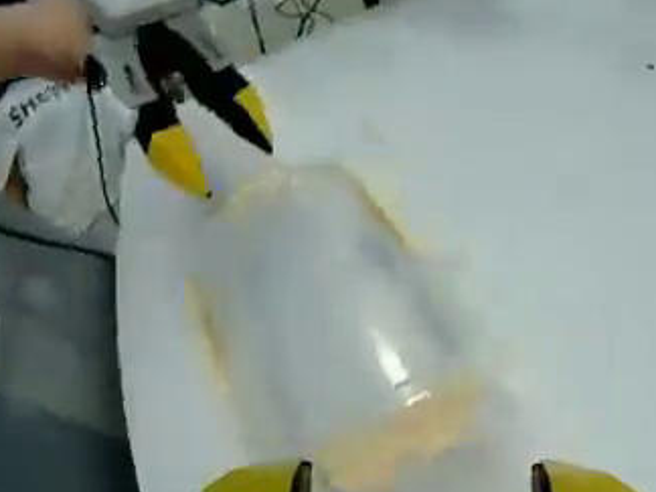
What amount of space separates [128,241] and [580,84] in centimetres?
50.5

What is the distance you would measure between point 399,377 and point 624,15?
606mm

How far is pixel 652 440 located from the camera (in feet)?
0.49

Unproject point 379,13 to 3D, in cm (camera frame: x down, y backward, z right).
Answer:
(-41.2, -67.5, 7.3)

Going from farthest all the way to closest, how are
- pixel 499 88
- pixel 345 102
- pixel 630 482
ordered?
1. pixel 345 102
2. pixel 499 88
3. pixel 630 482

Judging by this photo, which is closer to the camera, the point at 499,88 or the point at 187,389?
the point at 187,389

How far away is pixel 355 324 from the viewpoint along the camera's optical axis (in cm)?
26.4

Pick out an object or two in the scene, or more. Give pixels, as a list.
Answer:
- white shirt [51,150]

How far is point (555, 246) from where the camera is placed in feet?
0.81

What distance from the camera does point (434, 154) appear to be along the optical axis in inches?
13.76

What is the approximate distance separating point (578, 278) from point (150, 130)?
0.27 m

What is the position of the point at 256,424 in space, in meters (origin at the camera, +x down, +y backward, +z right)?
(0.107, -0.246, -0.047)

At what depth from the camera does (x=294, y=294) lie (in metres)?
0.30

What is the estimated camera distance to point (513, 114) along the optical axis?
0.35 metres

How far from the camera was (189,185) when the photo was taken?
246 millimetres

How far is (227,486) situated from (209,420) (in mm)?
190

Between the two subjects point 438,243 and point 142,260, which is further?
point 142,260

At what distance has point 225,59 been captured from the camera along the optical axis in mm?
284
